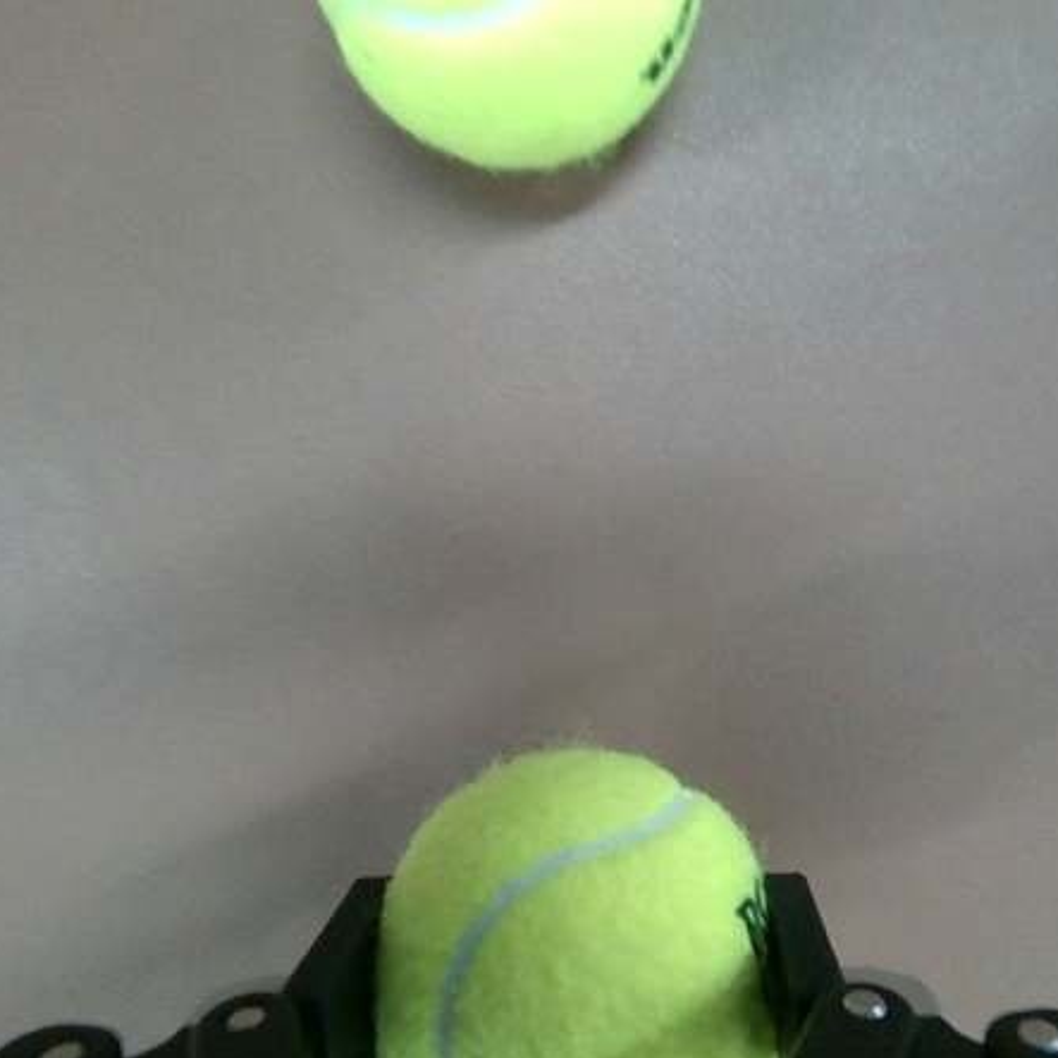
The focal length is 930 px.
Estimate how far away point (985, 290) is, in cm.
19.8
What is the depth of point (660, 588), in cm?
21.2
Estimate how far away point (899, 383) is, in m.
0.20
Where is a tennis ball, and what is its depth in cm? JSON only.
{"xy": [574, 944], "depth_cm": 12.3}
